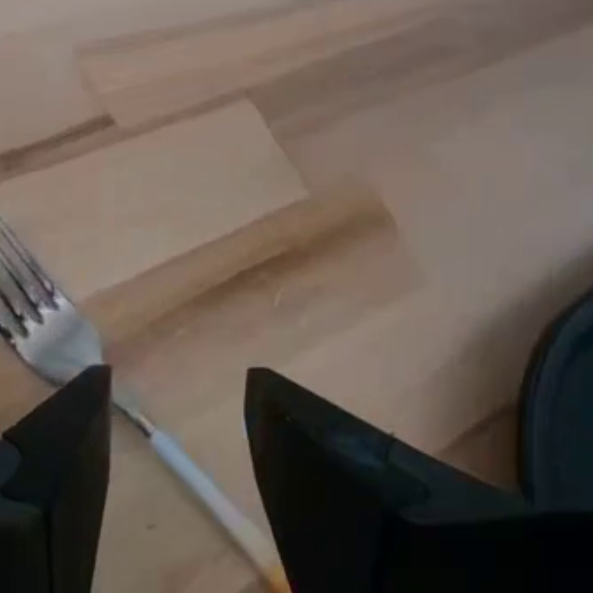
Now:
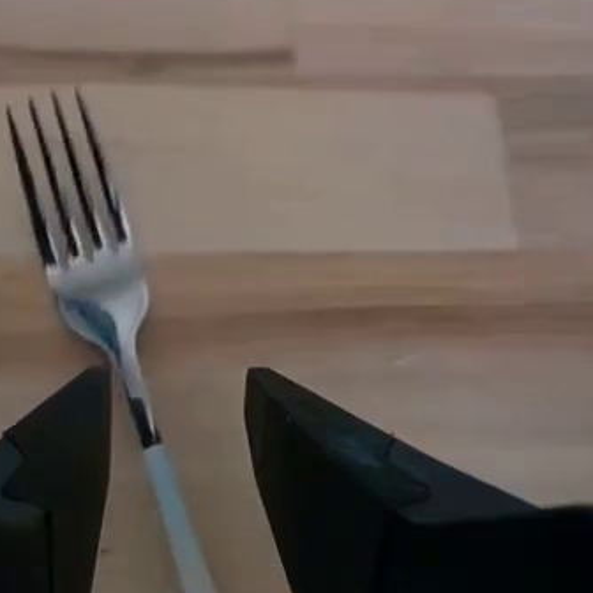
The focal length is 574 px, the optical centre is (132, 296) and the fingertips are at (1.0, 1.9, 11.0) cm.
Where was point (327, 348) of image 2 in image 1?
[228, 312]
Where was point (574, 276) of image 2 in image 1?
[347, 200]
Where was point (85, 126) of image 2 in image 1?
out of view
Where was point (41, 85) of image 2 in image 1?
out of view
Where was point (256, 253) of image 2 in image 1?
[153, 267]
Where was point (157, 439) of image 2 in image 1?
[153, 429]
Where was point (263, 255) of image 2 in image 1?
[158, 266]
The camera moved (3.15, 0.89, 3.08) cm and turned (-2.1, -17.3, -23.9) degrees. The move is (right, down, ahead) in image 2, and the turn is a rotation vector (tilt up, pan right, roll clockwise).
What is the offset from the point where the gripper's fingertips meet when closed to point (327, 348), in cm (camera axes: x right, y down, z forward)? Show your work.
In image 1: (228, 312)
Lens distortion: small
Corrected for the turn = (228, 312) rotated by (2.1, 17.3, 23.9) degrees = (404, 371)
Parallax in x = 404 − 327 = 77 px
Pixels from centre = 404 − 132 = 272 px
Depth = (focal length × move right − pixels from centre × move ahead) ÷ parallax = (574 × 3.15 − 272 × 3.08) ÷ 77 = (1808.1 − 837.76) ÷ 77 = 970.34 ÷ 77 = 12.6 cm
Right of the camera = (x − centre x) × depth ÷ focal length = (327 − 132) × 12.6 ÷ 574 = 4.3 cm
Down from the camera = (y − centre y) × depth ÷ focal length = (348 − 296) × 12.6 ÷ 574 = 1.1 cm
Offset = (right, down, depth) − fingertips = (4.3, 1.1, 12.6) − (1.0, 1.9, 11.0) = (3.3, -0.8, 1.6) cm
Between the fingers? no
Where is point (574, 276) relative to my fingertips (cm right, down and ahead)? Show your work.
In image 1: (347, 200)
Lens distortion: small
Corrected for the turn = (347, 200) rotated by (2.1, 17.3, 23.9) degrees = (606, 313)
Parallax in y = 313 − 276 = 37 px
Pixels from centre = 313 − 296 = 17 px
Depth = (focal length × move down − pixels from centre × move ahead) ÷ parallax = (574 × 0.89 − 17 × 3.08) ÷ 37 = (510.86 − 52.36) ÷ 37 = 458.5 ÷ 37 = 12.4 cm
Right of the camera ≈ 9.7 cm
Down from the camera ≈ -0.4 cm
Offset = (right, down, depth) − fingertips = (9.7, -0.4, 12.4) − (1.0, 1.9, 11.0) = (8.7, -2.3, 1.4) cm
Between the fingers? no
